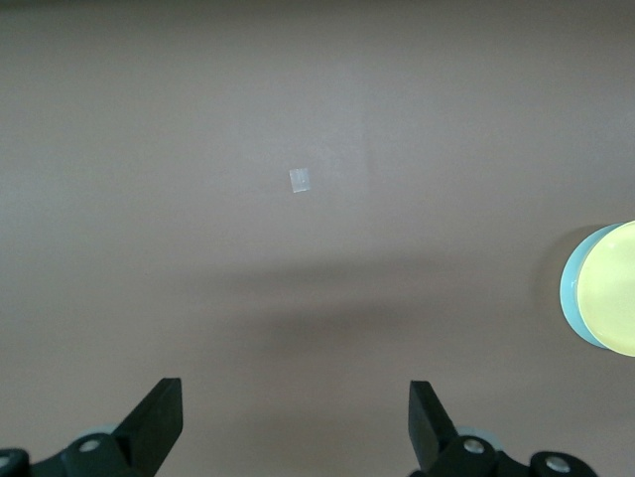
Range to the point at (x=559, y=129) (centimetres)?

50.9

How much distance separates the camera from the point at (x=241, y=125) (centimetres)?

51.0

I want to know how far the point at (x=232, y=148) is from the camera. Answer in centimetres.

51.4

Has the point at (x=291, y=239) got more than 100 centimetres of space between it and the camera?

No

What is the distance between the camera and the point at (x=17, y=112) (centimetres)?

50.9

